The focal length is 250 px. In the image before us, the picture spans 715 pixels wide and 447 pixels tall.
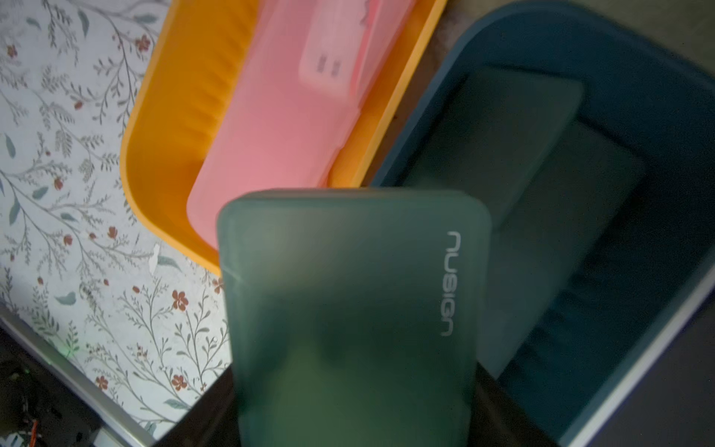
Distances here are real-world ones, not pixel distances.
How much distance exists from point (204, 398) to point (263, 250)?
0.145 feet

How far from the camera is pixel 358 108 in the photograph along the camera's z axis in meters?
0.164

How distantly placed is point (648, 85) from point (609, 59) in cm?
2.2

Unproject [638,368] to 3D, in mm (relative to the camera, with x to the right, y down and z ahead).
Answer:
(143, 70, 125)

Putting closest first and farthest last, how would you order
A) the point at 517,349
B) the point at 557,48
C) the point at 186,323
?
1. the point at 557,48
2. the point at 517,349
3. the point at 186,323

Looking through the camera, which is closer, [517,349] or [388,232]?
[388,232]

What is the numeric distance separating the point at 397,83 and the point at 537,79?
0.275ft

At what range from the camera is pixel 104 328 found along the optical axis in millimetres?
263

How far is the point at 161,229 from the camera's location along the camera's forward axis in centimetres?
17.3

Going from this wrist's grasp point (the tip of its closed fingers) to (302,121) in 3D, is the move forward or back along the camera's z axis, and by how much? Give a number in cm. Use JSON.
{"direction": "forward", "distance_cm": 7.1}

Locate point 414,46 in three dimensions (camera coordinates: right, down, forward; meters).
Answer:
(0.037, -0.100, 0.154)

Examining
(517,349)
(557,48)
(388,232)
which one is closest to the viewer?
(388,232)

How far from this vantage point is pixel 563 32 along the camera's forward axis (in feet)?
0.434

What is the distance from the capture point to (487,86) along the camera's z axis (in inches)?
6.34

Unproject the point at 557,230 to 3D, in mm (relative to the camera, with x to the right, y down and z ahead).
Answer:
(143, 7, 175)

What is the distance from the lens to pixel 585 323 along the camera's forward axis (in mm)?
154

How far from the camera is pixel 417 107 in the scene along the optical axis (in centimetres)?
14.9

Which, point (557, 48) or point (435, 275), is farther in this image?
point (557, 48)

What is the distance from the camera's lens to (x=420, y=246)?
0.064 metres

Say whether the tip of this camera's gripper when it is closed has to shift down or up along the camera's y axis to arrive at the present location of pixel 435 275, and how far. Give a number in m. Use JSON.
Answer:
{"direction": "up", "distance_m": 0.037}

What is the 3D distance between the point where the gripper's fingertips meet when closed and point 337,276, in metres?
0.048

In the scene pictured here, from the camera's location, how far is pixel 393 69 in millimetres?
162

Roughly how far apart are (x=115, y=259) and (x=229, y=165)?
7.77 inches

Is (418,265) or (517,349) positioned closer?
(418,265)

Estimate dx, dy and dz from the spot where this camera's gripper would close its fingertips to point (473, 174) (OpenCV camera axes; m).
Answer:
(0.075, -0.077, 0.062)

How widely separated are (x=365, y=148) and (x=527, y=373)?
0.585ft

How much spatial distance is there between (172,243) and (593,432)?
266mm
